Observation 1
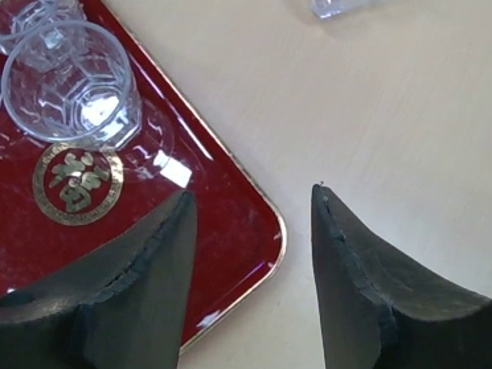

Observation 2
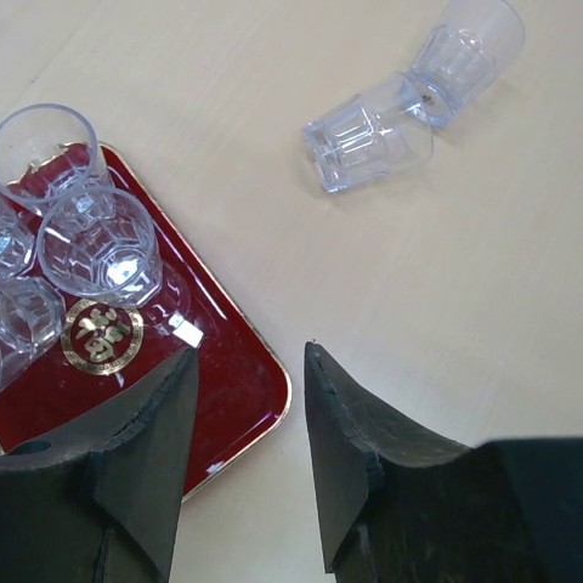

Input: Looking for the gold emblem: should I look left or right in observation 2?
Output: left
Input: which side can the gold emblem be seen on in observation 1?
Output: left
